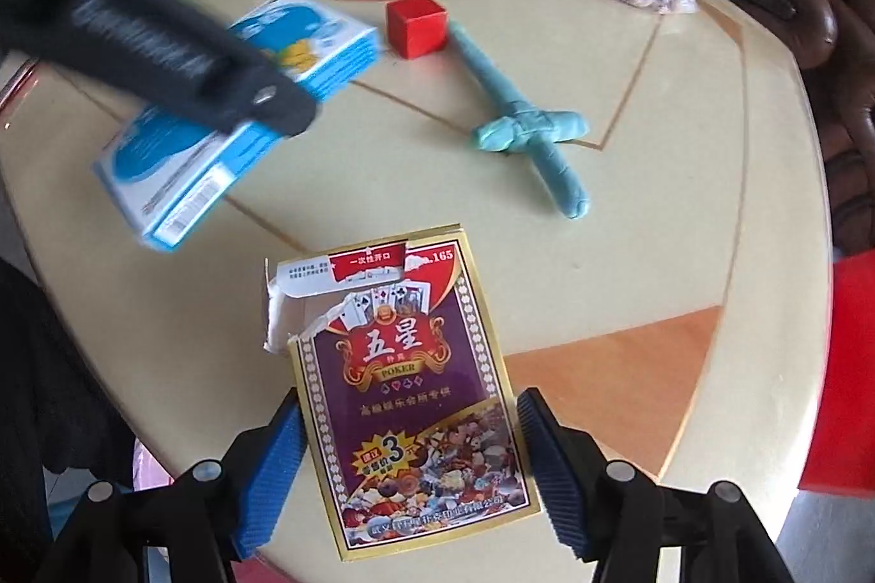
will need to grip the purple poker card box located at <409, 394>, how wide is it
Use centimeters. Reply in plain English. Edge to edge, the purple poker card box located at <409, 394> spans 5.7 cm.
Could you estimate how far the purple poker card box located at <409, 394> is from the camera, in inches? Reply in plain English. In this image, the depth of the purple poker card box located at <409, 394> is roughly 4.1 in.
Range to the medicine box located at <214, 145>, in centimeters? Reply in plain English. The medicine box located at <214, 145> lies at roughly 11.0 cm from the camera.
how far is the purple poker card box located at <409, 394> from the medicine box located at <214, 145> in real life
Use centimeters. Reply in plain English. A straight line from the medicine box located at <214, 145> to the purple poker card box located at <409, 394> would be 9.9 cm long.
